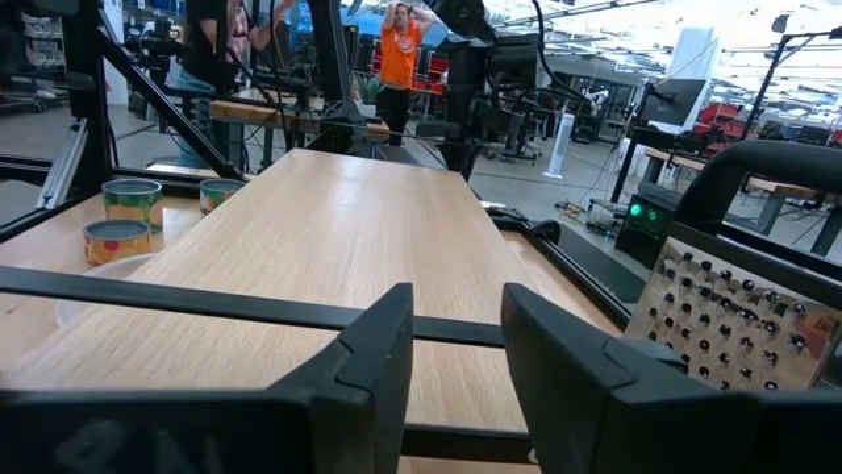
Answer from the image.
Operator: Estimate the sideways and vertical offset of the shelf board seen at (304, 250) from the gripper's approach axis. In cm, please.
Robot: left 7.6 centimetres, then down 3.5 centimetres
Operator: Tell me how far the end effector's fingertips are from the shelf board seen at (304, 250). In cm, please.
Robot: 15.1 centimetres
